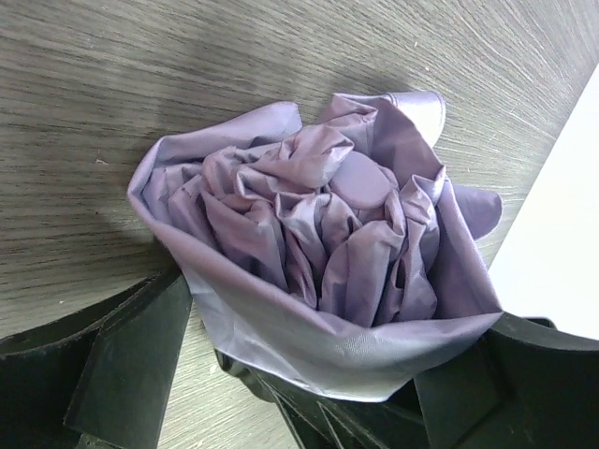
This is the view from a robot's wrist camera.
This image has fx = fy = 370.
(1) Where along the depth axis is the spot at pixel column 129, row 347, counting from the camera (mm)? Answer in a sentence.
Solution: In this image, the depth of the spot at pixel column 129, row 347 is roughly 95 millimetres.
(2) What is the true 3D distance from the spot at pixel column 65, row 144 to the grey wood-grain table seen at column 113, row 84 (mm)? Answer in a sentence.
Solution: The segment joining the spot at pixel column 65, row 144 and the grey wood-grain table seen at column 113, row 84 has a length of 22 millimetres.
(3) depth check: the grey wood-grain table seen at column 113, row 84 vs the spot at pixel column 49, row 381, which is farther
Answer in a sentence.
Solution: Between the grey wood-grain table seen at column 113, row 84 and the spot at pixel column 49, row 381, the object deeper in the scene is the grey wood-grain table seen at column 113, row 84.
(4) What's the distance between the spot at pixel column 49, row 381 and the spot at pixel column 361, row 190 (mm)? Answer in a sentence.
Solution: Taking depth into account, the spot at pixel column 49, row 381 and the spot at pixel column 361, row 190 are 85 millimetres apart.
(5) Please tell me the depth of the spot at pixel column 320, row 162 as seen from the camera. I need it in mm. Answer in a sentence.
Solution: The spot at pixel column 320, row 162 sits 107 millimetres from the camera.
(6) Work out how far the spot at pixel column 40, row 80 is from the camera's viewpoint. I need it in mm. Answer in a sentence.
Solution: The estimated depth of the spot at pixel column 40, row 80 from the camera is 93 millimetres.
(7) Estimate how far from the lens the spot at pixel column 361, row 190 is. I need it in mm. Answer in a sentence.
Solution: Measured from the camera, the spot at pixel column 361, row 190 is 107 millimetres away.
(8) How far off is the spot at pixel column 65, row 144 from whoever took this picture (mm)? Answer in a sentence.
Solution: The estimated depth of the spot at pixel column 65, row 144 from the camera is 103 millimetres.
